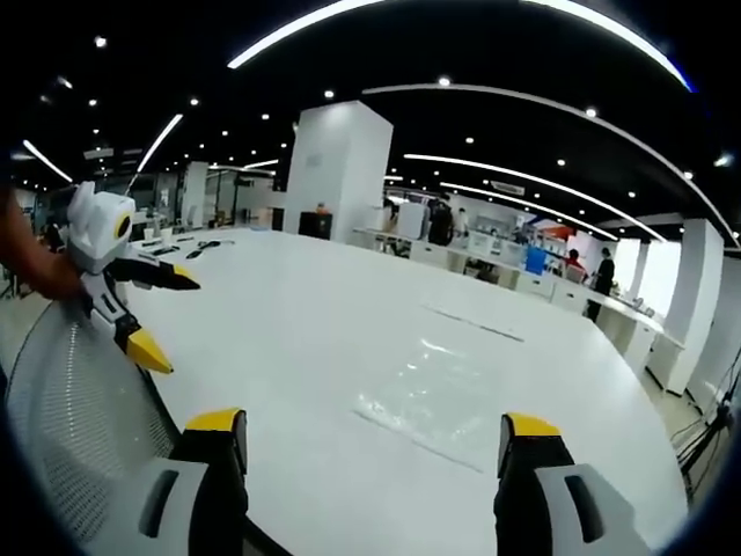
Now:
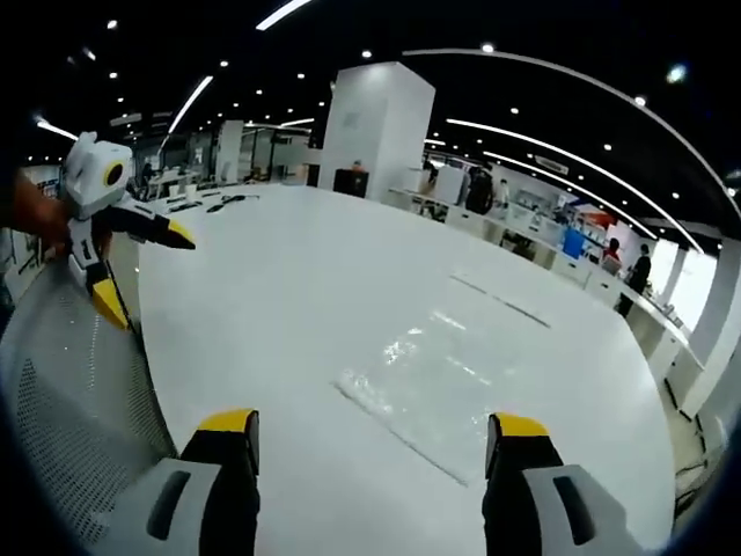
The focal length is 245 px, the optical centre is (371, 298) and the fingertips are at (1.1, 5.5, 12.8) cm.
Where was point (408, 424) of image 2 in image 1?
[424, 433]
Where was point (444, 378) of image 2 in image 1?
[444, 394]
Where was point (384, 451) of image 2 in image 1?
[410, 456]
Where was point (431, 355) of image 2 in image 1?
[427, 377]
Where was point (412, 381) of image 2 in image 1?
[419, 400]
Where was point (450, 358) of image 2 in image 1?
[445, 378]
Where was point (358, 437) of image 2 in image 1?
[385, 449]
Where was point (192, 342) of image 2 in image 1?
[207, 382]
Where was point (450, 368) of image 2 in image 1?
[448, 386]
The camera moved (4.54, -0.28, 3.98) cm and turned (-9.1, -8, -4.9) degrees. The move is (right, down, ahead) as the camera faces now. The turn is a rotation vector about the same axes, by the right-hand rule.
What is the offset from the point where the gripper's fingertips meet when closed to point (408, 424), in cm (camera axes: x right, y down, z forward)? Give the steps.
Match in image 1: (424, 433)
Lens distortion: large, but it mostly cancels out here
Corrected for the turn = (424, 433) rotated by (9.1, 8, 4.9) degrees = (446, 395)
Disparity in x = 446 − 408 = 38 px
Pixels from centre = 446 − 371 = 75 px
Depth = (focal length × move right − pixels from centre × move ahead) / disparity = (245 × 4.54 − 75 × 3.98) / 38 = (1112.3 − 298.5) / 38 = 813.8 / 38 = 21.4 cm
Right of the camera ≈ 3.6 cm
Down from the camera ≈ 12.3 cm
From the fingertips = (right, down, depth) − fingertips = (3.6, 12.3, 21.4) − (1.1, 5.5, 12.8) = (2.5, 6.8, 8.6) cm
Is that point where the fingertips would close? no
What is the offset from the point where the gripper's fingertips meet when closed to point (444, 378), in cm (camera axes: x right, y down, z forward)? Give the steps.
Match in image 1: (444, 394)
Lens distortion: small
Corrected for the turn = (444, 394) rotated by (9.1, 8, 4.9) degrees = (471, 362)
Disparity in x = 471 − 444 = 27 px
Pixels from centre = 471 − 371 = 100 px
Depth = (focal length × move right − pixels from centre × move ahead) / disparity = (245 × 4.54 − 100 × 3.98) / 27 = (1112.3 − 398) / 27 = 714.3 / 27 = 26.5 cm
Right of the camera ≈ 8.4 cm
Down from the camera ≈ 9.3 cm
From the fingertips = (right, down, depth) − fingertips = (8.4, 9.3, 26.5) − (1.1, 5.5, 12.8) = (7.3, 3.8, 13.7) cm
Is that point where the fingertips would close? no
